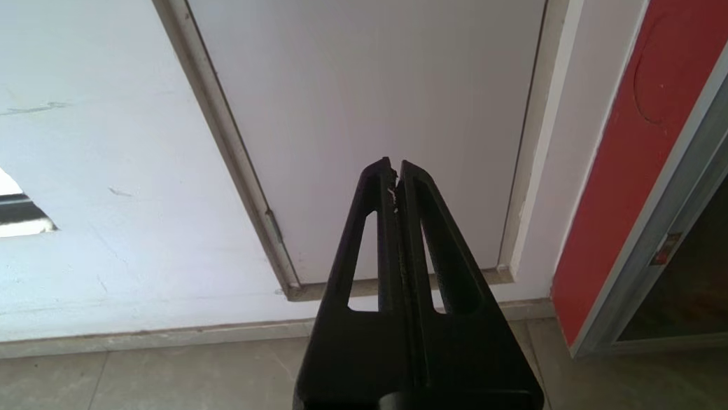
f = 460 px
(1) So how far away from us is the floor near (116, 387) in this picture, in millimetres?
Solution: 1260 millimetres
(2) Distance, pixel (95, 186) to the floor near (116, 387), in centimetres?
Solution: 71 centimetres
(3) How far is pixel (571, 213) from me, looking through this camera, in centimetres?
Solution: 95 centimetres
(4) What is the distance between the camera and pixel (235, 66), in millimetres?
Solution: 710 millimetres
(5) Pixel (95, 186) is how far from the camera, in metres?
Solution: 0.85 metres
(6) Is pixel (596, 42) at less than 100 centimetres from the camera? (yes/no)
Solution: yes
